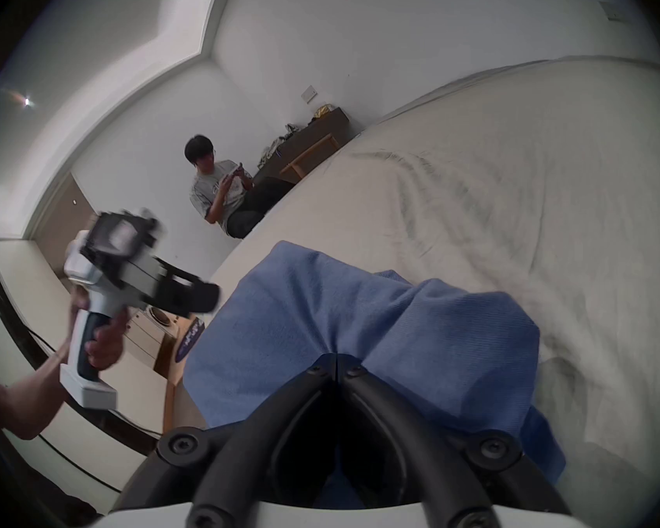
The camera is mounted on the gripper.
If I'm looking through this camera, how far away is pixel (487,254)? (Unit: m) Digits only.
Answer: 0.117
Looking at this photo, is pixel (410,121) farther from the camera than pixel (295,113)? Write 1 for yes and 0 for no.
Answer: 0
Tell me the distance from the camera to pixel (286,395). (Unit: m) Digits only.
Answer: 0.070
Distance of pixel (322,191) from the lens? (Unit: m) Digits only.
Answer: 0.553
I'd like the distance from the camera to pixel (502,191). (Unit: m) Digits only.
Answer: 0.140
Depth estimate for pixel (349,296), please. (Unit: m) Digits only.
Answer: 0.145
